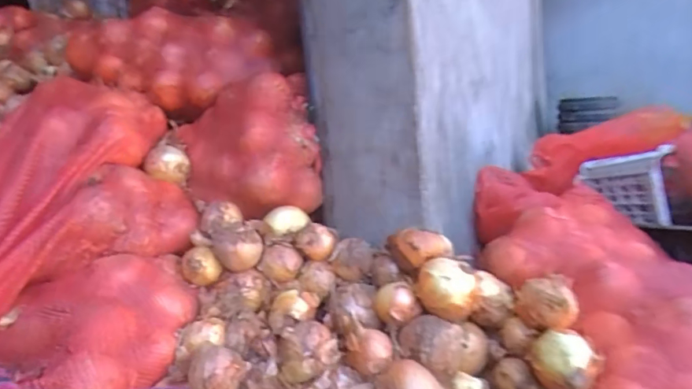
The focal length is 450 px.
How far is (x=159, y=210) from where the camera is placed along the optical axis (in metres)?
0.861

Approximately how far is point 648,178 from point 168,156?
1.033 metres

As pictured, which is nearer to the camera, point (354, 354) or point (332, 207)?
point (354, 354)

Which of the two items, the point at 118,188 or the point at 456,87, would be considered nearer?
the point at 118,188

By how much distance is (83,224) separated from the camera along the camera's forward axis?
733 mm

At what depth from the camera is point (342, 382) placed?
0.693 m

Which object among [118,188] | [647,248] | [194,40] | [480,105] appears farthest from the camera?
[480,105]

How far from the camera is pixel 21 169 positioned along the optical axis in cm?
83.5

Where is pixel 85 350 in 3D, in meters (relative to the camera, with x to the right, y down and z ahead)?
(-0.368, 0.221, 0.616)

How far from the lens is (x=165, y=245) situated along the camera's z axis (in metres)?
0.842

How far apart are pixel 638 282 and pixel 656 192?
31.4 cm

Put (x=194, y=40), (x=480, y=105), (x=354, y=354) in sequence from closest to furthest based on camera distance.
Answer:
(x=354, y=354) < (x=194, y=40) < (x=480, y=105)

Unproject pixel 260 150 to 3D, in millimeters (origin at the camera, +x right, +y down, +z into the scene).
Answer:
(-176, -89, 904)

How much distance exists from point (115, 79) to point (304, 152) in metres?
0.543

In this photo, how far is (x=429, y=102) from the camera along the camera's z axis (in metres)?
0.941

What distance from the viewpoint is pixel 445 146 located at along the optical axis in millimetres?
1033

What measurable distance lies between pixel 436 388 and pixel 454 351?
64mm

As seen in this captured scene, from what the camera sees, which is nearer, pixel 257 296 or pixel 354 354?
pixel 354 354

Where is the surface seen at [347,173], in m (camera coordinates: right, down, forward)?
(0.002, -0.044, 0.935)

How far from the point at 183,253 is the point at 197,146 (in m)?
0.272

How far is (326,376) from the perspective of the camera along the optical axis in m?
0.667

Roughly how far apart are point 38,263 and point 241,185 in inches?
15.27

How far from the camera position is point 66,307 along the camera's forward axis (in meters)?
0.677
